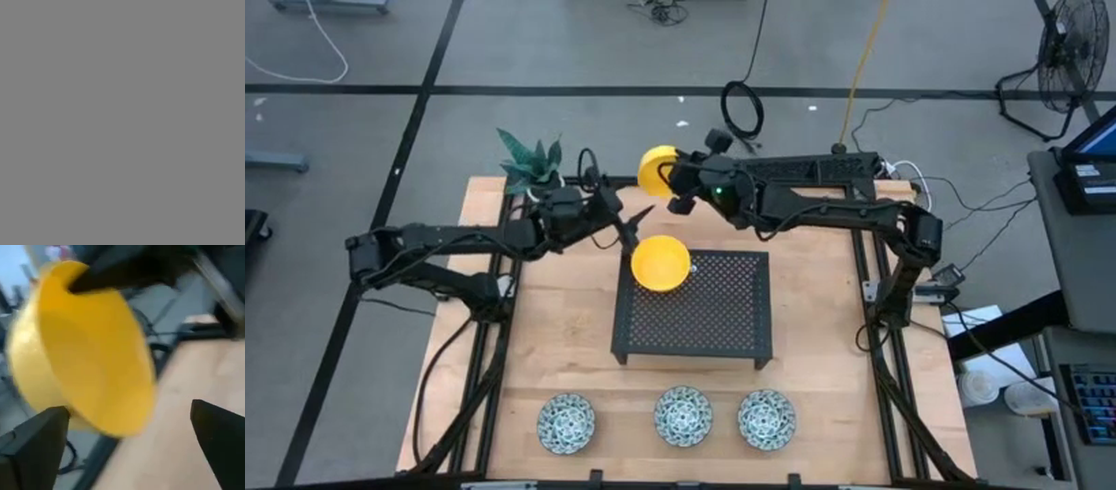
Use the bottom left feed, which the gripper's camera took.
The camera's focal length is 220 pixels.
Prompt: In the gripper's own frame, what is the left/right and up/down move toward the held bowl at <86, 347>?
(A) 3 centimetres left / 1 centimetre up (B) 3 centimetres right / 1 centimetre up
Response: A

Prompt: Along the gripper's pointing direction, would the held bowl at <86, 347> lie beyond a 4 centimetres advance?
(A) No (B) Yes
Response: B

